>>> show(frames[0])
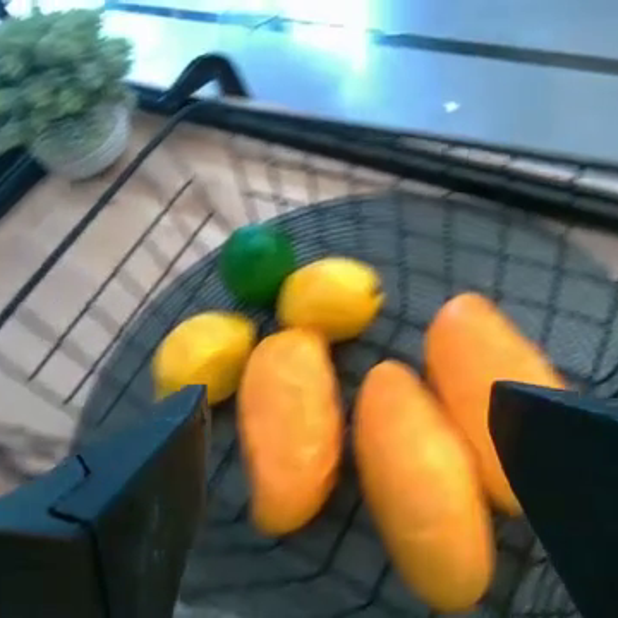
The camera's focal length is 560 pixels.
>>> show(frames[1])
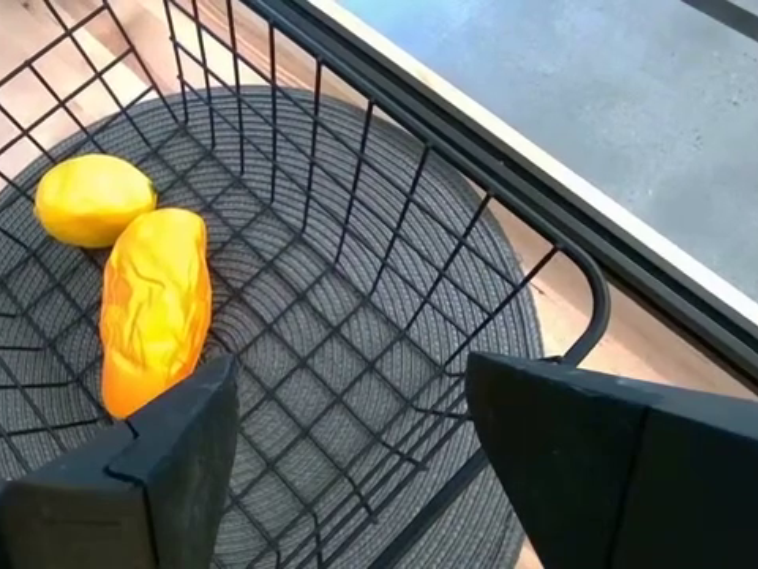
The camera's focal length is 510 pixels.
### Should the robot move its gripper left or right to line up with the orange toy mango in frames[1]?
left

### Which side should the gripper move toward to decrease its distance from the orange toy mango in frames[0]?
right

